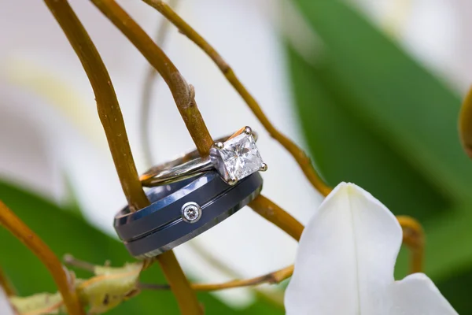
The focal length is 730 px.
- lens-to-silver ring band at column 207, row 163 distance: 0.111 metres.
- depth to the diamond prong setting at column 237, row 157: 0.112 metres.
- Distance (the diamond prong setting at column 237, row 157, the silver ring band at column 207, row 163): 0.005 metres.
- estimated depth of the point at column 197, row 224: 0.113 metres.
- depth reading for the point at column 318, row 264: 0.100 metres.
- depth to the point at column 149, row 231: 0.112 metres.
